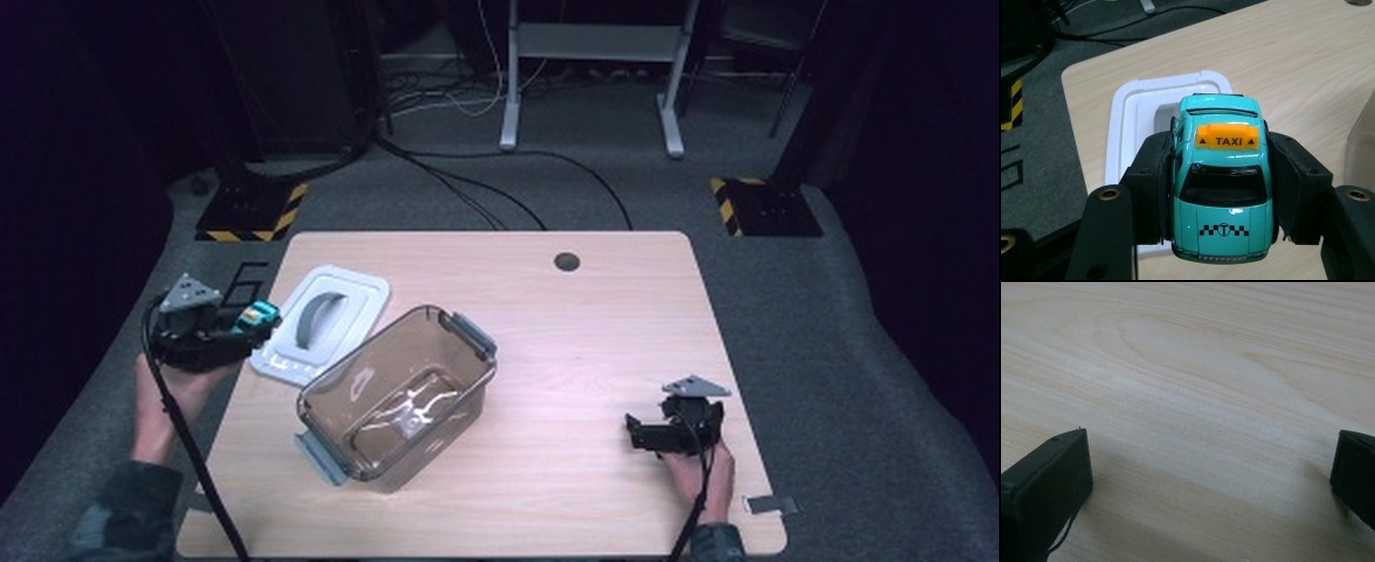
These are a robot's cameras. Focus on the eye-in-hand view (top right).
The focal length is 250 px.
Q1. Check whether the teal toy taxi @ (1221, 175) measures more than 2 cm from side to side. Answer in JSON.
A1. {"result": true}

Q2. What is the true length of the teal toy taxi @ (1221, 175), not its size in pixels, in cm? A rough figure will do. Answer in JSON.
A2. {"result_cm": 7}

